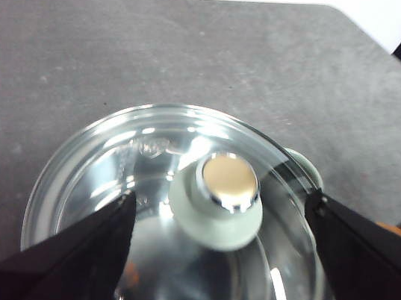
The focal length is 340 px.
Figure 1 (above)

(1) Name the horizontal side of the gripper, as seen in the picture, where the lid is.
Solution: left
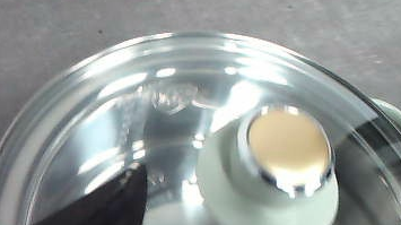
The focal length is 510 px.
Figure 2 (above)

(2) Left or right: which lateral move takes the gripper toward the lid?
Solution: left
